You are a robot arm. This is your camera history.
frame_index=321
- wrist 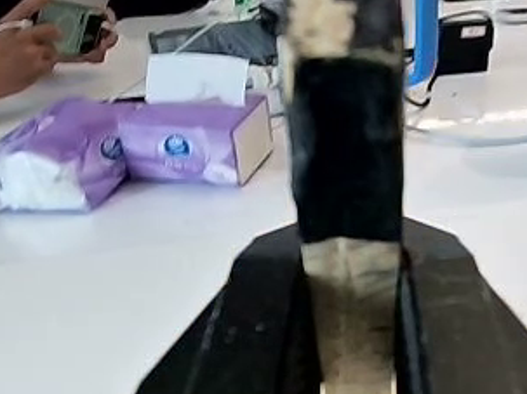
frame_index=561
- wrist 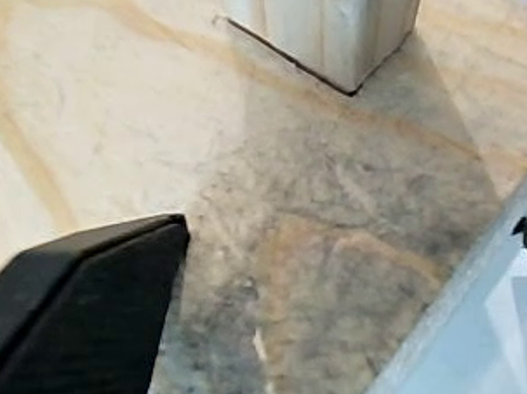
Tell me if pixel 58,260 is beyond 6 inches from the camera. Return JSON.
{"result": false}

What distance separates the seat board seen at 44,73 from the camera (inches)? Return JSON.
{"result_in": 5.2}

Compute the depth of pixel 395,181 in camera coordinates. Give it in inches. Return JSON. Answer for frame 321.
{"result_in": 2.4}

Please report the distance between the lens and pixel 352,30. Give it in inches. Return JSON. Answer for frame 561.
{"result_in": 3.7}

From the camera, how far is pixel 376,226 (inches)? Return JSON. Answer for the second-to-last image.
{"result_in": 2.5}

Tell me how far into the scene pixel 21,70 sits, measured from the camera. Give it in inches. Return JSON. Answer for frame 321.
{"result_in": 28.9}

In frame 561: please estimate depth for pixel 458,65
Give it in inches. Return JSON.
{"result_in": 4.1}

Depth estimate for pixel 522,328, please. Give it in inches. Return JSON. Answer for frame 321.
{"result_in": 2.4}

